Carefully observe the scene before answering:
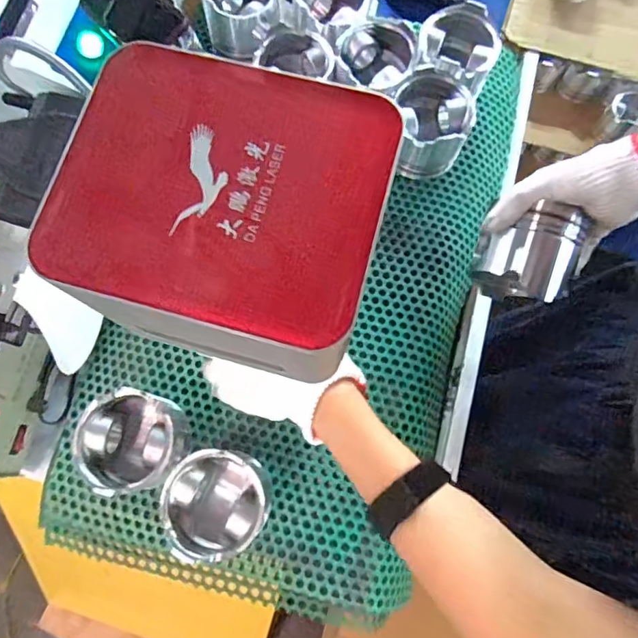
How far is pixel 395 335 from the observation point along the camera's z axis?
0.58 meters

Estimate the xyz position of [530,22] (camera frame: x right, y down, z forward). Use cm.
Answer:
(45.0, -63.0, 110.4)

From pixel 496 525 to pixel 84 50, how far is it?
2.292 ft

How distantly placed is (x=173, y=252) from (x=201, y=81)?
0.227 feet

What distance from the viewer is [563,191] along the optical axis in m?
0.46

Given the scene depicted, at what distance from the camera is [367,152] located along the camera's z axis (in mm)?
193

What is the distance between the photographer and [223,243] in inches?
7.06

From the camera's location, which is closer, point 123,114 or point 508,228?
point 123,114

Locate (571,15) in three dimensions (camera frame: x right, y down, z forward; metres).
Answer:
(0.542, -0.654, 1.121)

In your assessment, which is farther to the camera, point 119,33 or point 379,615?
point 119,33

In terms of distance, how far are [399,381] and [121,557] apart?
34.1 cm

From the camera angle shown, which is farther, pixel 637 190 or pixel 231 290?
pixel 637 190

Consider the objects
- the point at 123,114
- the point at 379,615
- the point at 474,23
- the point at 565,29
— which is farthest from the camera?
the point at 565,29

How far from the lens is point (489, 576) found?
0.32 meters

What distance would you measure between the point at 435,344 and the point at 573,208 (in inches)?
7.79

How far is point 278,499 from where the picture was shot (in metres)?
0.54

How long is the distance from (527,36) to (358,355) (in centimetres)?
92.9

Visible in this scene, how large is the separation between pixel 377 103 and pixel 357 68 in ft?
1.62

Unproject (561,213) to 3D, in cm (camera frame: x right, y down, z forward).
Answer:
(21.8, -9.6, 47.7)

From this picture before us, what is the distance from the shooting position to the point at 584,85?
1.14m

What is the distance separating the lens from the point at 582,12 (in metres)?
1.13

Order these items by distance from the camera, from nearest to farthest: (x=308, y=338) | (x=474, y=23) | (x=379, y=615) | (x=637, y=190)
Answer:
(x=308, y=338)
(x=637, y=190)
(x=379, y=615)
(x=474, y=23)

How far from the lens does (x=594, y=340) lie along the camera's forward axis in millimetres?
455
